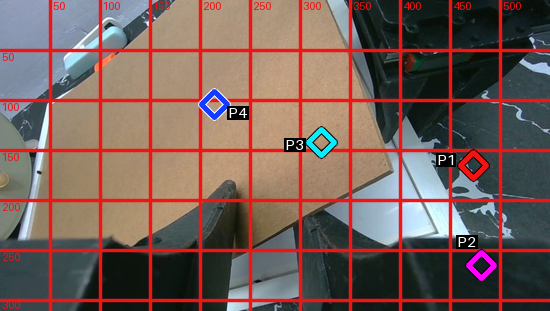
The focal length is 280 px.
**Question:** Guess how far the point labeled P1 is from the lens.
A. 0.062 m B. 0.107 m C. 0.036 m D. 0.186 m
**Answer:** D

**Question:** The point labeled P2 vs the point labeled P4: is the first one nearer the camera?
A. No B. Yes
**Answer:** B

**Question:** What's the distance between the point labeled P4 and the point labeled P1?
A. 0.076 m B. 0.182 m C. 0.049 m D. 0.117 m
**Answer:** B

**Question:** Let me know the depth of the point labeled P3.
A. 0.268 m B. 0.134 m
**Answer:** B

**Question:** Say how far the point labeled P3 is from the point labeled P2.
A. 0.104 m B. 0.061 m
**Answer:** A

